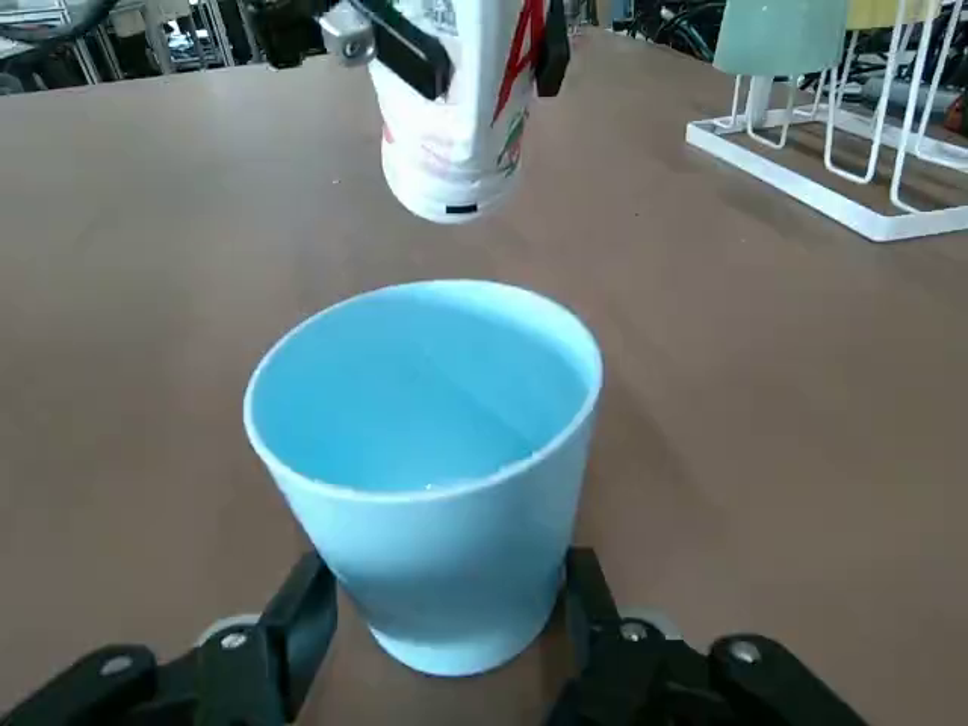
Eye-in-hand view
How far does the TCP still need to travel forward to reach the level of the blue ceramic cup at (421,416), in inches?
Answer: 0.8 inches
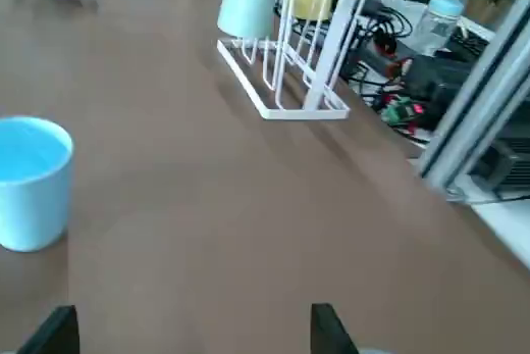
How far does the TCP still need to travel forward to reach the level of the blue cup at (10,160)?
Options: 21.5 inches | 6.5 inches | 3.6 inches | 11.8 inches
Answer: 6.5 inches
